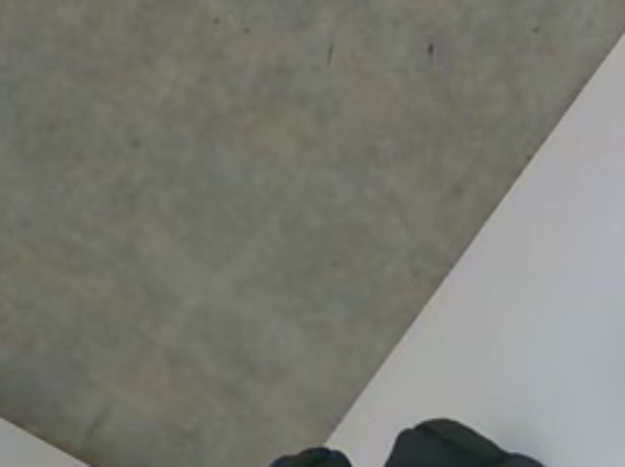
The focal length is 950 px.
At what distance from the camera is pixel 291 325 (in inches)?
26.18

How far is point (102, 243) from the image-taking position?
2.134 feet

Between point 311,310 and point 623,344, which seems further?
point 311,310

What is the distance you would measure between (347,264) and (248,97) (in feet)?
0.427

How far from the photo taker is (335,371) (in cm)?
67.4

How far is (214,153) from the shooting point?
635mm

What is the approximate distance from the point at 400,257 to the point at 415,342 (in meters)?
0.060

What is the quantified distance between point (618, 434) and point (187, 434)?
406 mm

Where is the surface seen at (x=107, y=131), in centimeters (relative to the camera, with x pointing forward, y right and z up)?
(63.2, -12.7, 6.6)

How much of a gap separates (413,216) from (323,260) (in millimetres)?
67

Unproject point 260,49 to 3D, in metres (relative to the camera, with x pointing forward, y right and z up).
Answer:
(0.617, -0.032, 0.118)

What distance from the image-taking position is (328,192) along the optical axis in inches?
25.25

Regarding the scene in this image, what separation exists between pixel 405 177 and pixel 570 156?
121mm

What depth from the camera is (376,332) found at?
666mm

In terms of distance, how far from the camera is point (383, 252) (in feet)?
2.139

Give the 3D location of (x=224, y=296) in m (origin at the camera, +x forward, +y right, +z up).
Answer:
(0.660, -0.056, -0.041)

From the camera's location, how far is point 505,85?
622 mm

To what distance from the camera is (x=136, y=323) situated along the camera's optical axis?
0.665 m

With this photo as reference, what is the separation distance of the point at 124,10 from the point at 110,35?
0.058ft
